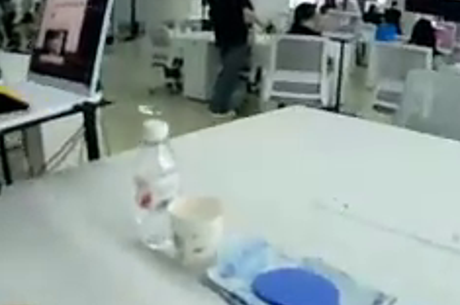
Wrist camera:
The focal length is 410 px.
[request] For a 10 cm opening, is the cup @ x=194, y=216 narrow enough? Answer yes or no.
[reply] Yes.
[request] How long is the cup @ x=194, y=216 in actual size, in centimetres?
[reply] It comes to about 9.1 cm.
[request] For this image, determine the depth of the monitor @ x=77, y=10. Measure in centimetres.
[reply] Roughly 81.1 cm from the viewpoint.
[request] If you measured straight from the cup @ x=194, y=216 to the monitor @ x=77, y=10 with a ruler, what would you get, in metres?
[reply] Looks like 0.591 m.
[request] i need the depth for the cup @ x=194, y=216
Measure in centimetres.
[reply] It's about 50.3 cm away.
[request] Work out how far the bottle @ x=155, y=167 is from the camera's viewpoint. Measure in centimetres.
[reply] Approximately 51.0 cm.
